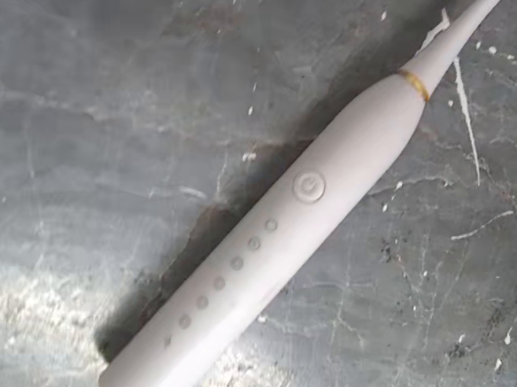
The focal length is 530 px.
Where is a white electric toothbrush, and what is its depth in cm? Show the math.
Position in the image: (169, 355)
Opposite edges: (316, 138), (371, 187)
Size in pixels = √((371 - 316)² + (187 - 138)²) = 74 px
True size ≈ 2.4 cm
Distance = focal length × true size / size in pixels = 530 × 2.4 / 74 = 17.2 cm
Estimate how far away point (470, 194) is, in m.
0.217
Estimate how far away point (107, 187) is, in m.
0.164
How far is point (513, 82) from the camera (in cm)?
21.1
